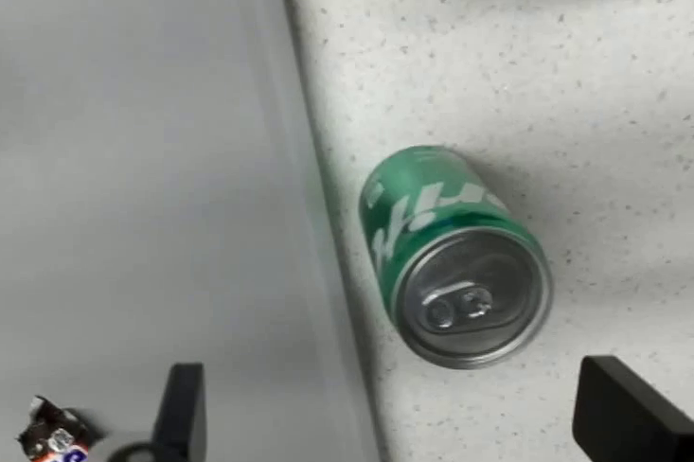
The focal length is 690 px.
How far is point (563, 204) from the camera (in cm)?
31.8
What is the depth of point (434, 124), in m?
0.305
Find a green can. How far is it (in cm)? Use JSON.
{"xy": [443, 250], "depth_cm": 22.0}
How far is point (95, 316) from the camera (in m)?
0.352
